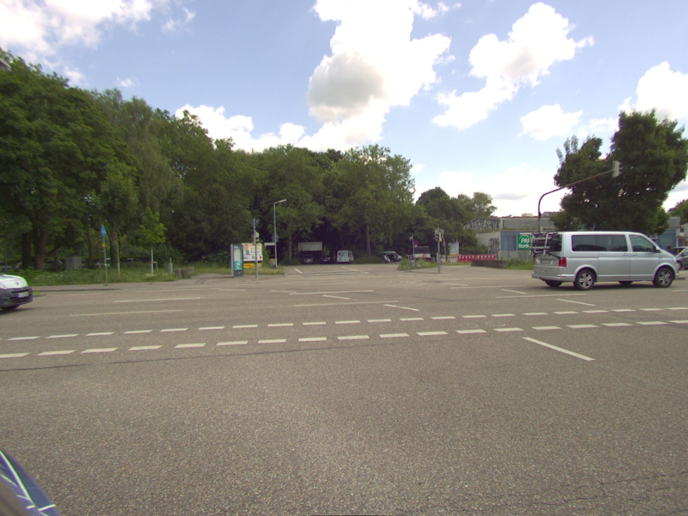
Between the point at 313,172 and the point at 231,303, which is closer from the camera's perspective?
the point at 231,303

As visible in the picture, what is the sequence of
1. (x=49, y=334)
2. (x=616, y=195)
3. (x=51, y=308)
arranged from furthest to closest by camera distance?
(x=616, y=195), (x=51, y=308), (x=49, y=334)

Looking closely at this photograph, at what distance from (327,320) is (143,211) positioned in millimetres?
39953

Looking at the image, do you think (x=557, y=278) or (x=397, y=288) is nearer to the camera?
(x=557, y=278)

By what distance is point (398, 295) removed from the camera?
45.6 feet

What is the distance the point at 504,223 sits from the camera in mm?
60338

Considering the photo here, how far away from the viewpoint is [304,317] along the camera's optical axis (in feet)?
32.2

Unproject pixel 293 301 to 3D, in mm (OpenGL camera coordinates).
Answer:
(-1538, -1278, -13056)

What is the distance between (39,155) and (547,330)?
32.2m

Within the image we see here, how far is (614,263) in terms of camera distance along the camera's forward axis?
14.2 metres

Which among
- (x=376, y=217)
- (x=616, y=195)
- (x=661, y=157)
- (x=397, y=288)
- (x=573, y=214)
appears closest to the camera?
(x=397, y=288)

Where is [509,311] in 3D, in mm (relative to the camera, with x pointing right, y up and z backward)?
(3772, -1186, -9703)

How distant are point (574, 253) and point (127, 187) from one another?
26.1 meters

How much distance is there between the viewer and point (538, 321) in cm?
832

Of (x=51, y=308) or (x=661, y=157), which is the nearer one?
(x=51, y=308)

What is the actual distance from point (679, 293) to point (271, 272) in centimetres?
2888

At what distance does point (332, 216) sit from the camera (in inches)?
2476

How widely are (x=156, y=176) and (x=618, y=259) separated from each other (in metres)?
41.6

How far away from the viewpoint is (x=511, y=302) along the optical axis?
11248 millimetres

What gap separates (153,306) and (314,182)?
164ft

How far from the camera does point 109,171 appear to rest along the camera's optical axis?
104ft

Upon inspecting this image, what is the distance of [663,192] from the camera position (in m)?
33.7

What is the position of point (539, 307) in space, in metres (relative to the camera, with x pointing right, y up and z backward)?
(4.74, -1.16, -10.36)
